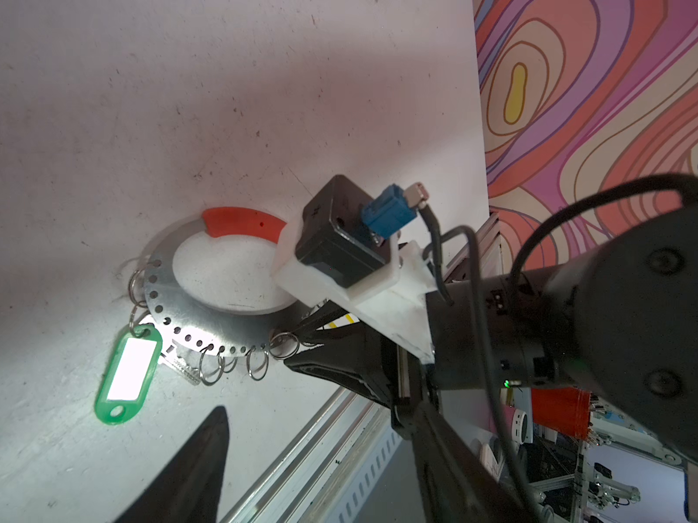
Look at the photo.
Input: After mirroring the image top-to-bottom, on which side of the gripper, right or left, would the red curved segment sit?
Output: Left
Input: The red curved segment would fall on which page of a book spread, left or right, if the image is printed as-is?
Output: Left
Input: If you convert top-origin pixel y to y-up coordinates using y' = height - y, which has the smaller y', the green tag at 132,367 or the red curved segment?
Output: The green tag
